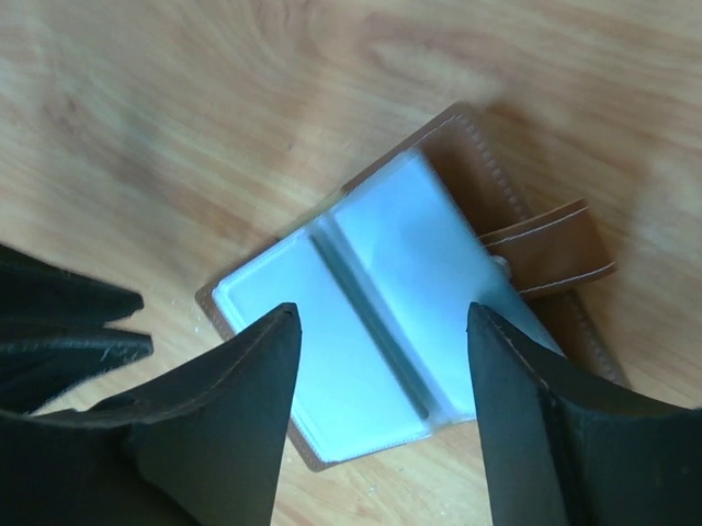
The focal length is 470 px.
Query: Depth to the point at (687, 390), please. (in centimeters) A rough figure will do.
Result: The point at (687, 390) appears at a camera distance of 15 cm.
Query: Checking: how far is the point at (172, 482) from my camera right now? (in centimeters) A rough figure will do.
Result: The point at (172, 482) lies at roughly 6 cm from the camera.
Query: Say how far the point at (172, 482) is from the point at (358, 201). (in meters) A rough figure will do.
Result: The direct distance between the point at (172, 482) and the point at (358, 201) works out to 0.11 m.
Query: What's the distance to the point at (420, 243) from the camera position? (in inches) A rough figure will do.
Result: The distance from the camera to the point at (420, 243) is 6 in.
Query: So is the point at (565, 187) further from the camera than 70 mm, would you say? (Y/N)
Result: Y
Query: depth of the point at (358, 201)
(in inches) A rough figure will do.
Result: The z-distance from the camera to the point at (358, 201) is 6 in.
